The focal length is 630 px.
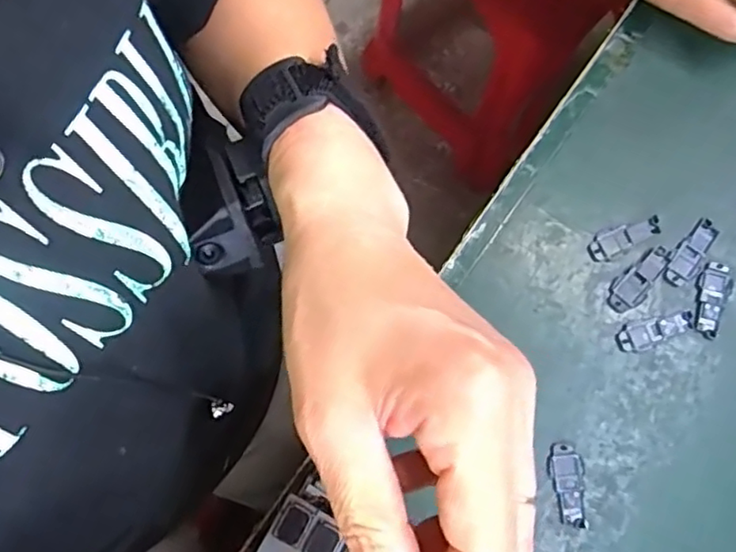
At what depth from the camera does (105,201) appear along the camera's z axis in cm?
18.4

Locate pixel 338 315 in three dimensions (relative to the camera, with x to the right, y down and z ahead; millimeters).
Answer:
(-9, 11, 183)

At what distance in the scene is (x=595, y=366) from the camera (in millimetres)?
327

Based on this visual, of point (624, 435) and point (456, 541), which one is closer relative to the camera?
point (456, 541)

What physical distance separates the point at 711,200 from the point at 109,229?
0.305m

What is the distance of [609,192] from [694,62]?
95 millimetres

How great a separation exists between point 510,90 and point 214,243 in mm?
646

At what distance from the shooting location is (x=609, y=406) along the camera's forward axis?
32.3 centimetres

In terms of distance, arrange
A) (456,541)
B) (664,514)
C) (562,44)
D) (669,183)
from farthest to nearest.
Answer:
(562,44)
(669,183)
(664,514)
(456,541)

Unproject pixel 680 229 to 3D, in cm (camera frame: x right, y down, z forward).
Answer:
(16.7, -2.5, 33.6)

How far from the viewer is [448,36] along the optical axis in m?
1.144

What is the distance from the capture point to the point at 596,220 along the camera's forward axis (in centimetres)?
33.8

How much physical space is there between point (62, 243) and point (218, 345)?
0.118 m

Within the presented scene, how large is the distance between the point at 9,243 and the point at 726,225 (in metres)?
0.334

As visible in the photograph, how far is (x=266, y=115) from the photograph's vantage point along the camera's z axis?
0.771 ft

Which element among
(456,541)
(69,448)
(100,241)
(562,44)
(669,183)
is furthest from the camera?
(562,44)

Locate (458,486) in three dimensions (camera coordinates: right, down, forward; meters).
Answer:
(0.023, 0.054, 0.160)

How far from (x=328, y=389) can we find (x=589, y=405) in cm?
19.3

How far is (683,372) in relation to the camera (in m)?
0.325

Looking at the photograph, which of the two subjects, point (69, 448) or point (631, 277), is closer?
point (69, 448)

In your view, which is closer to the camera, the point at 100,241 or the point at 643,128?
the point at 100,241

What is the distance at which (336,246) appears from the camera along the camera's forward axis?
19.8cm

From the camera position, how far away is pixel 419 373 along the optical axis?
167mm
